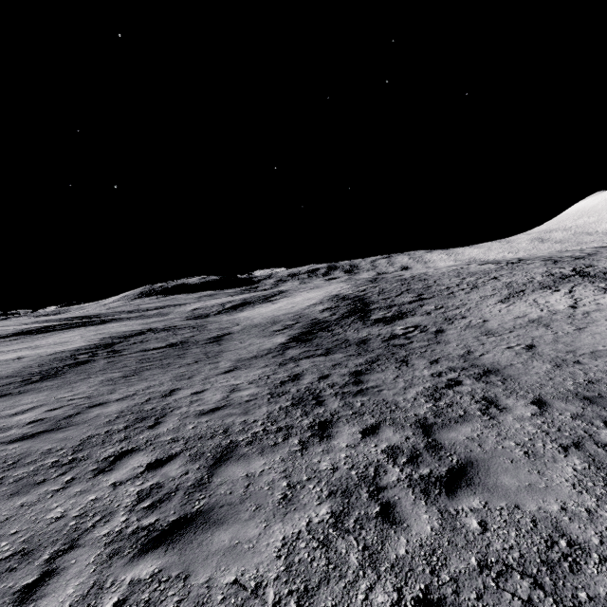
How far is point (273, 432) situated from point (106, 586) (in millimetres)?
3645

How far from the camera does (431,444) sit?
5.64 meters

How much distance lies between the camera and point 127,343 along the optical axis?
19625mm

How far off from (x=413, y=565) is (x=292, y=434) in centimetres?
344

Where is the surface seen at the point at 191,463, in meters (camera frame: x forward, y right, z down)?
(5.55, -2.06, 2.92)

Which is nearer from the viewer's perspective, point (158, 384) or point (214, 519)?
point (214, 519)

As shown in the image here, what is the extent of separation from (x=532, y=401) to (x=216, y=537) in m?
7.28

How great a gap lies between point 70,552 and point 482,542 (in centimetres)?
495

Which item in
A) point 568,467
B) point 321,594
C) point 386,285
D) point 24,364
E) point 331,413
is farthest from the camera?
point 386,285

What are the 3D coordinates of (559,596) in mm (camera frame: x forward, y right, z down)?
(2854, 2403, 2751)

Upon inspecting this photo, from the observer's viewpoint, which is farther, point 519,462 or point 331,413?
point 331,413

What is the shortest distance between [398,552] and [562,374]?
836 cm

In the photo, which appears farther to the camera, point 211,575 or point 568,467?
point 568,467

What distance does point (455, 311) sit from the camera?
20016 millimetres

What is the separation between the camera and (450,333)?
15.2 m

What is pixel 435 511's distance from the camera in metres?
3.98

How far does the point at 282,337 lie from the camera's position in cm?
1822

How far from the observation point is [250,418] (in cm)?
736

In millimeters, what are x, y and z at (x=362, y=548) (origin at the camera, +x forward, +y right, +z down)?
(3500, 684, 2827)

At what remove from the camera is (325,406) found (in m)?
7.82

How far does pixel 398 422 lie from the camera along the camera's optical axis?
21.7 feet

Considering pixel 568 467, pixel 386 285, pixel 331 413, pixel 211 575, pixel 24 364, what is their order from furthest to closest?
pixel 386 285, pixel 24 364, pixel 331 413, pixel 568 467, pixel 211 575

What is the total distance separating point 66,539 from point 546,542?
589 cm
